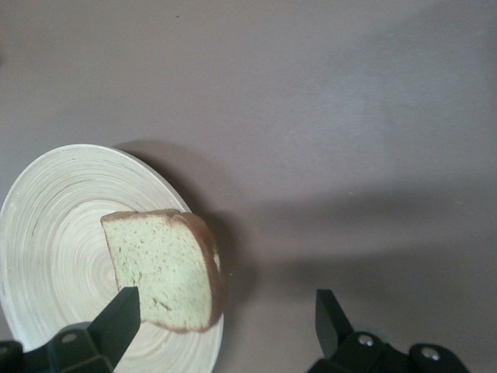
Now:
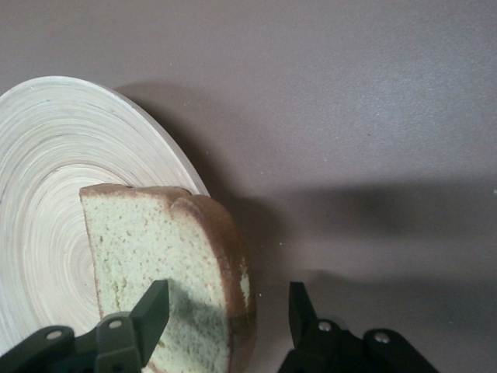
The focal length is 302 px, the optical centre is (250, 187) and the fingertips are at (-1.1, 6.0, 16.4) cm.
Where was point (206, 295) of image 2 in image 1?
[195, 268]
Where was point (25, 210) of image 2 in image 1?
[52, 239]
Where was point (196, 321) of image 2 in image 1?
[190, 285]
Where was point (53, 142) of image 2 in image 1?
[75, 186]
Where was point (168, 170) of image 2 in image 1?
[163, 199]
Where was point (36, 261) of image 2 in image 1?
[63, 276]
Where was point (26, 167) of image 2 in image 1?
[53, 206]
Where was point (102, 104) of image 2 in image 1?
[115, 160]
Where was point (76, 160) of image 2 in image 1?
[93, 197]
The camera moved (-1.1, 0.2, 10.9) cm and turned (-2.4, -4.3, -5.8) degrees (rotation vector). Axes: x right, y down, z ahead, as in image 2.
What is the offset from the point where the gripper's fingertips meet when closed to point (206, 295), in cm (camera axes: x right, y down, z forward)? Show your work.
In image 1: (195, 268)
Lens distortion: small
Corrected for the turn = (195, 268) rotated by (2.4, 4.3, 5.8) degrees = (211, 249)
Shift in y = 249 − 295 = -46 px
Pixels from centre = 249 − 187 = 62 px
Depth = (focal length × move down − pixels from centre × move ahead) / shift = (302 × 0.2 − 62 × 10.9) / (-46) = (60.4 − 675.8) / (-46) = -615.4 / (-46) = 13.4 cm
Right of the camera = (x − centre x) × depth / focal length = (206 − 250) × 13.4 / 302 = -2.0 cm
Down from the camera = (y − centre y) × depth / focal length = (295 − 187) × 13.4 / 302 = 4.8 cm
Offset = (right, down, depth) − fingertips = (-2.0, 4.8, 13.4) − (-1.1, 6.0, 16.4) = (-0.9, -1.2, -3.0) cm
Between the fingers? maybe
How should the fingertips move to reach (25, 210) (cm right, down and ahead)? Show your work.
In image 1: (52, 239)
Lens distortion: small
Corrected for the turn = (52, 239) rotated by (2.4, 4.3, 5.8) degrees = (80, 206)
Shift in x = 80 − 25 = 55 px
Pixels from centre = 80 − 250 = -170 px
Depth = (focal length × move right − pixels from centre × move ahead) / shift = (302 × (-1.1) − (-170) × 10.9) / 55 = (-332.2 − (-1853)) / 55 = 1520.8 / 55 = 27.7 cm
Right of the camera ≈ -21.0 cm
Down from the camera ≈ 2.2 cm
Offset = (right, down, depth) − fingertips = (-21.0, 2.2, 27.7) − (-1.1, 6.0, 16.4) = (-19.9, -3.8, 11.3) cm
Between the fingers? no
